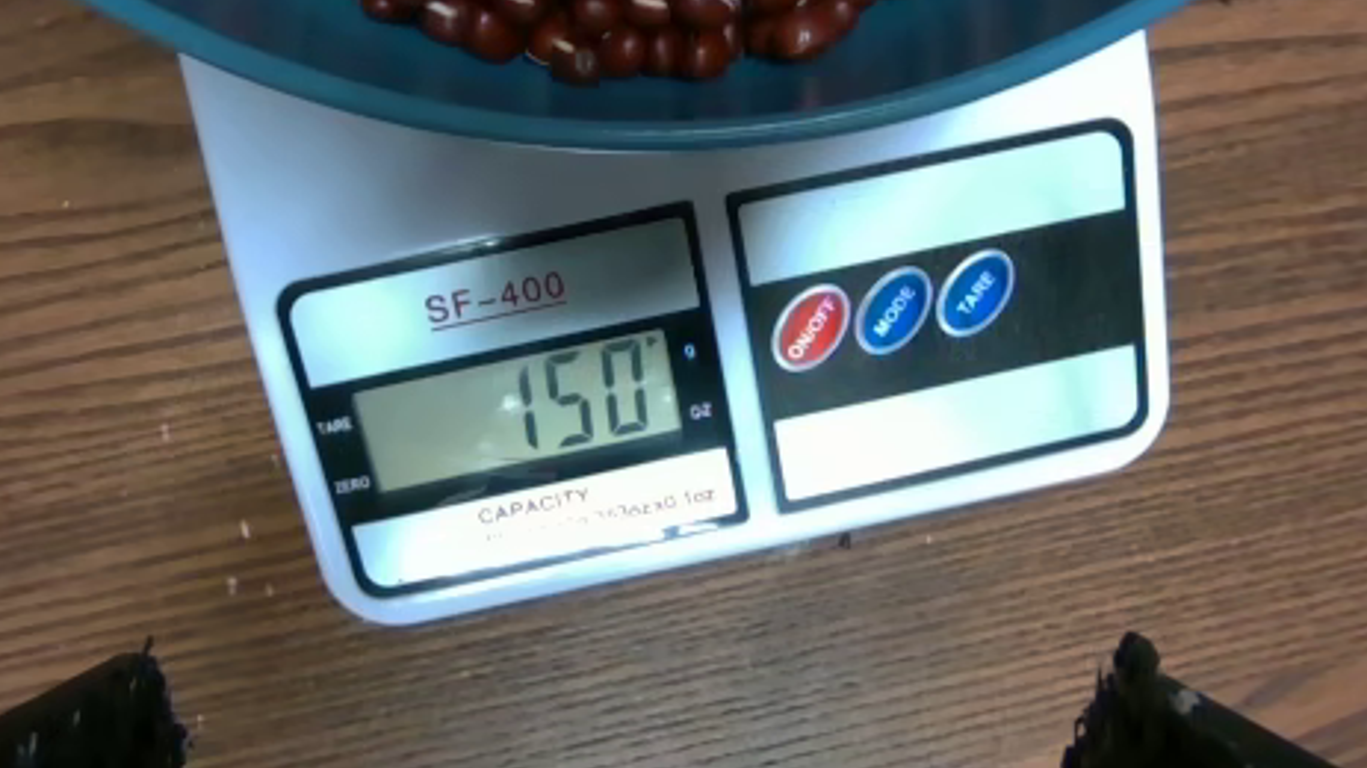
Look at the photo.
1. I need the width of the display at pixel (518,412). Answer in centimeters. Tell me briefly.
The display at pixel (518,412) is approximately 1.8 cm in width.
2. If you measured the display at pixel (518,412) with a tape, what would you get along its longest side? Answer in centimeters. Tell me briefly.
The length of the display at pixel (518,412) is about 5.2 cm.
